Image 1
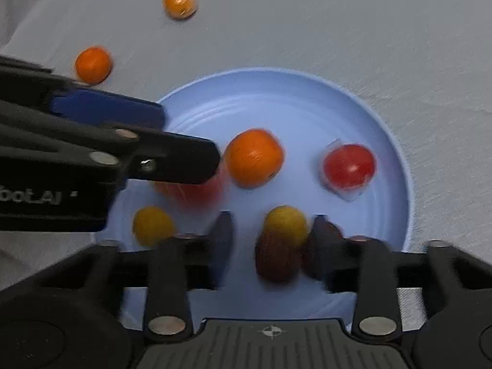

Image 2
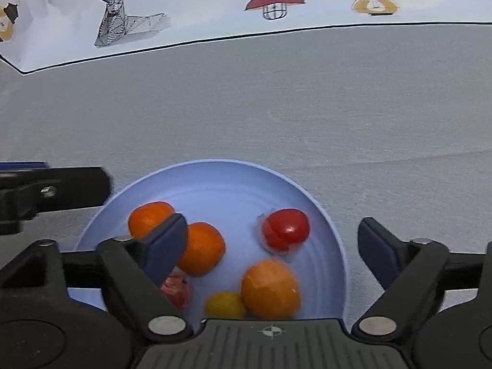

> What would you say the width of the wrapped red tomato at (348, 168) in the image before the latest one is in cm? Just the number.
3.2
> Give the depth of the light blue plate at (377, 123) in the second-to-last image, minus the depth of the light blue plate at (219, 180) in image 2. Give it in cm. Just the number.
-4.8
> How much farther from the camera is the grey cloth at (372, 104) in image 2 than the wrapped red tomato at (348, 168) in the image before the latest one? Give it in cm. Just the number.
11.9
